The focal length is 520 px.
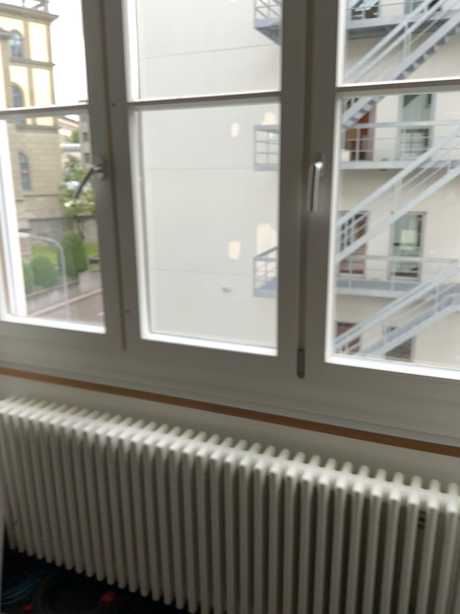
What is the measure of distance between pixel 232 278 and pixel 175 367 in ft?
6.51

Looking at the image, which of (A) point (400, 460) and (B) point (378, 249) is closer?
(A) point (400, 460)

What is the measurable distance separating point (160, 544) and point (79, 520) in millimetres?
333

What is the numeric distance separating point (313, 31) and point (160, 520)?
4.96 feet

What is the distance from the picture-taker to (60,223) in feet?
7.81

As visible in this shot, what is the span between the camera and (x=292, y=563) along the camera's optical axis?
1.51 meters

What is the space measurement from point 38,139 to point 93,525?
1.55m

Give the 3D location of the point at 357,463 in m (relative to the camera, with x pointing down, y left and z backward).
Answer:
(0.47, -0.37, -1.49)

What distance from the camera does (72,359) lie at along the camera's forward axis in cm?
190

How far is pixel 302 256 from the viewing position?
1447 millimetres

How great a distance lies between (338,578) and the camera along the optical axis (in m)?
1.45

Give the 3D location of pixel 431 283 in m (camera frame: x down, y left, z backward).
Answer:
(-0.10, -1.19, -3.03)

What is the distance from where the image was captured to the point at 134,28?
1.49m

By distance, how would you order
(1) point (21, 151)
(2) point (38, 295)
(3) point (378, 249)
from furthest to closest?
(3) point (378, 249)
(2) point (38, 295)
(1) point (21, 151)

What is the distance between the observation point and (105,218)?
166 centimetres

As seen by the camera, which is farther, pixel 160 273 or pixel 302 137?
pixel 160 273

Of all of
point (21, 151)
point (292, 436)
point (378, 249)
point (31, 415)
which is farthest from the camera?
point (378, 249)

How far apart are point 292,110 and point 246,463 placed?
3.22ft

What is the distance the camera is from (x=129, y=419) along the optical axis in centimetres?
176

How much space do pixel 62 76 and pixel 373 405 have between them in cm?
191

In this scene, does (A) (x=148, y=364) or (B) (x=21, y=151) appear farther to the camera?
(B) (x=21, y=151)

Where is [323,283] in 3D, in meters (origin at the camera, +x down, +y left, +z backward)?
(-0.05, -0.26, -1.44)

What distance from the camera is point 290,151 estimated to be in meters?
1.37
